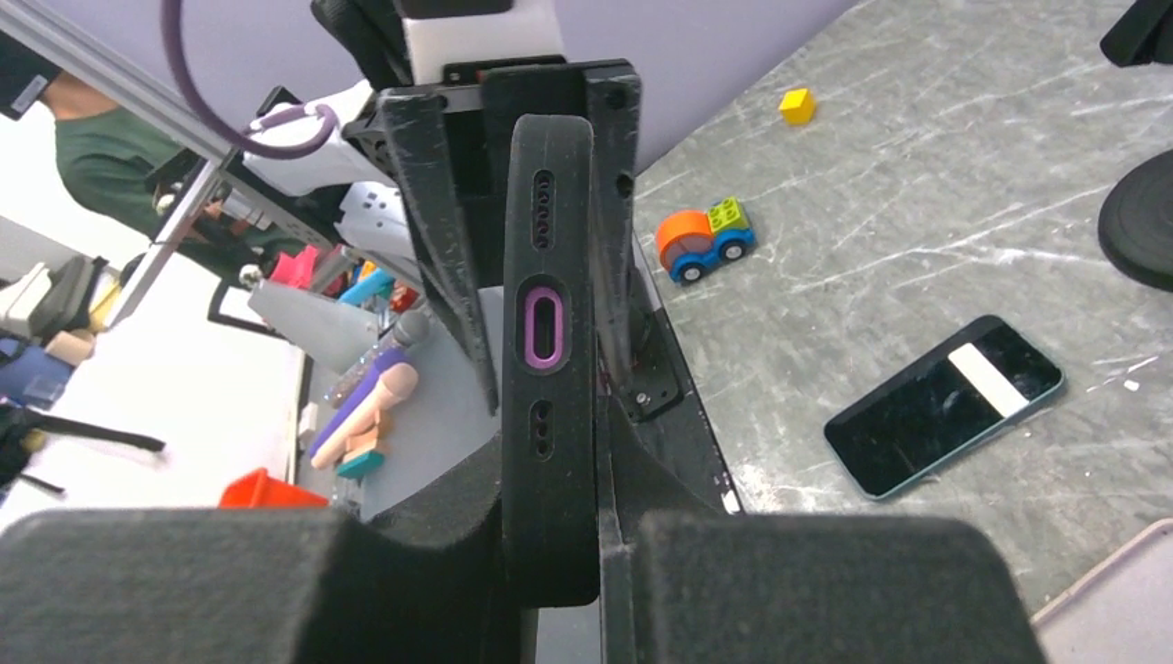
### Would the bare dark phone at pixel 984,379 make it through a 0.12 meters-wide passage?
yes

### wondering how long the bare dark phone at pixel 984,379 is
14.5 centimeters

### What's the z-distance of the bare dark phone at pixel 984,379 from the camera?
40.0 centimeters

